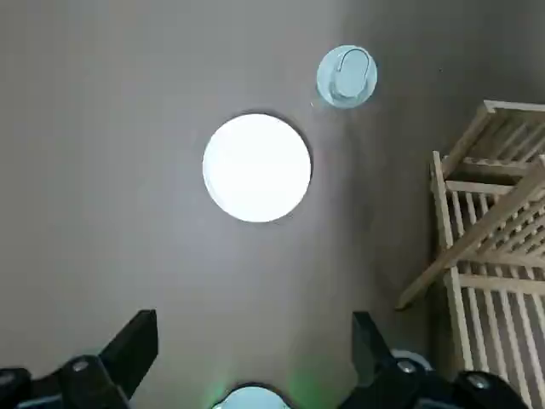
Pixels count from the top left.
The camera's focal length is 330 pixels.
the spot at pixel (444, 135) distance from lens (millimetres) = 551
less depth (the spot at pixel (194, 52) vs the spot at pixel (276, 388)) = spot at pixel (194, 52)
the spot at pixel (314, 214) z distance from camera (millimetres) = 597
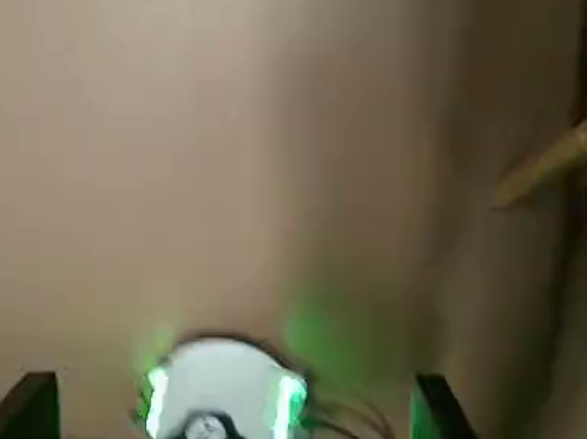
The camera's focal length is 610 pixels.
the spot at pixel (510, 384) distance from lens (millimetres) = 704
less depth (the spot at pixel (545, 175) vs the spot at pixel (287, 238)) = spot at pixel (545, 175)
the spot at pixel (326, 147) z distance from camera (millimetres) = 534
